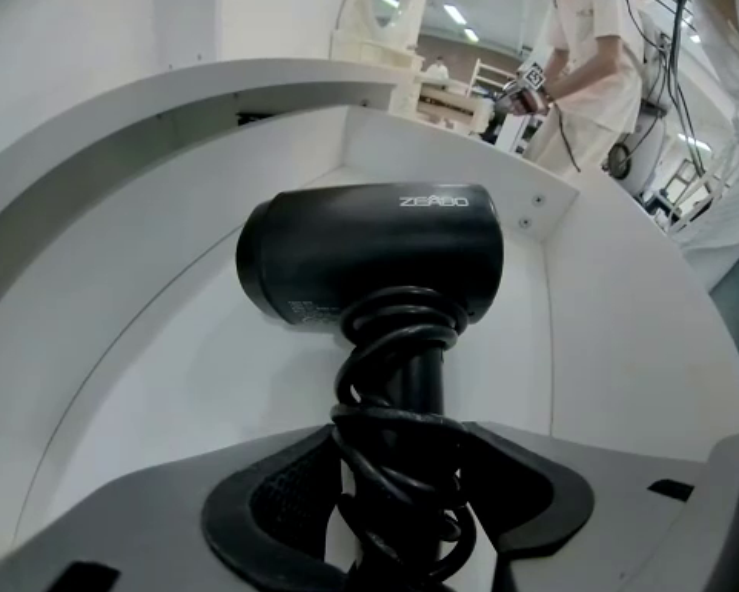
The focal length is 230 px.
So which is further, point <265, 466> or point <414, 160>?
Point <414, 160>

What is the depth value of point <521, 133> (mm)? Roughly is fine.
2641 millimetres

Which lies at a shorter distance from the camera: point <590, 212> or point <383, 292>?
Point <383, 292>

